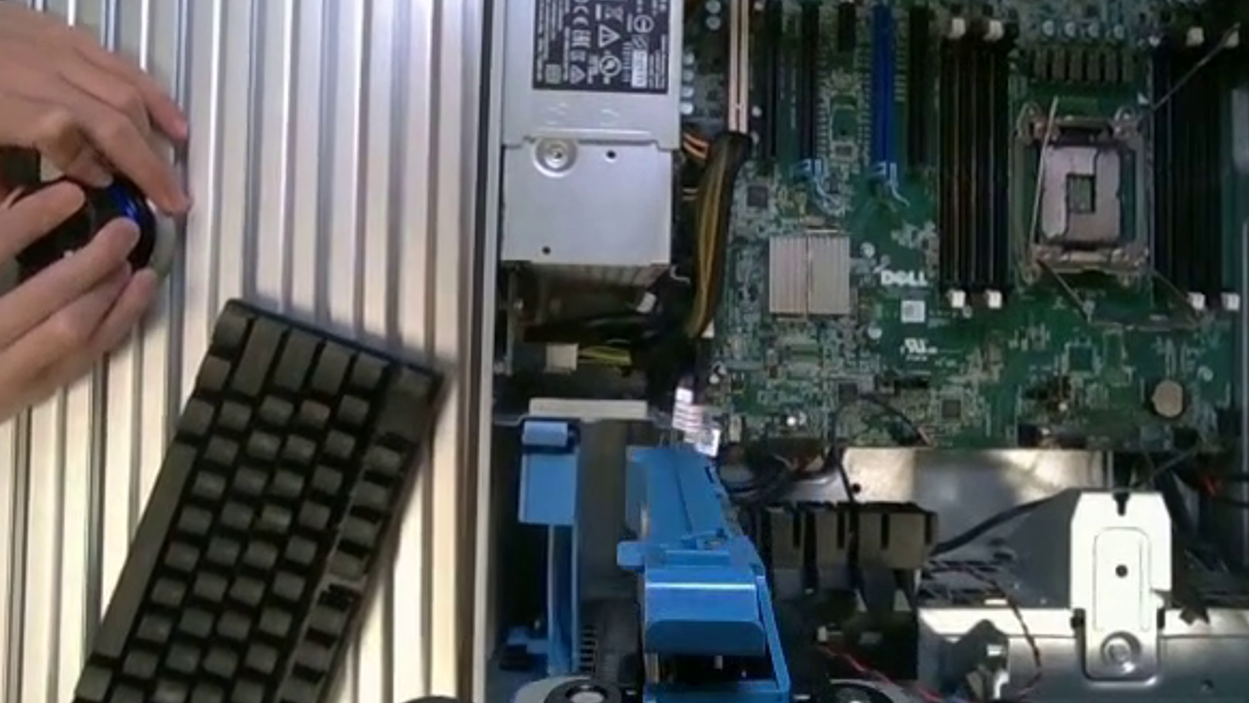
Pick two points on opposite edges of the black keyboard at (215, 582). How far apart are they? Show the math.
True span ≈ 12.0 cm
Edges: (130, 548), (346, 634)
Span in pixels = √((346 − 130)² + (634 − 548)²) = 232 px
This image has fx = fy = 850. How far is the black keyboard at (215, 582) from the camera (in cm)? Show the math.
Distance = focal length × true span / span in pixels = 850 × 12.0 / 232 = 44.0 cm
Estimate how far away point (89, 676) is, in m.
0.431
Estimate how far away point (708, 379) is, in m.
0.417
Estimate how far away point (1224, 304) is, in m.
0.459
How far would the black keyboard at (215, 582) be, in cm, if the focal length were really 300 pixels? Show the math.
Distance = focal length × true span / span in pixels = 300 × 12.0 / 232 = 15.5 cm
